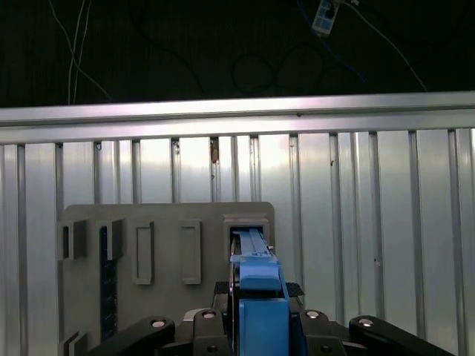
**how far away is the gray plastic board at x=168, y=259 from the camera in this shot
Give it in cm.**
Roughly 28.3cm.

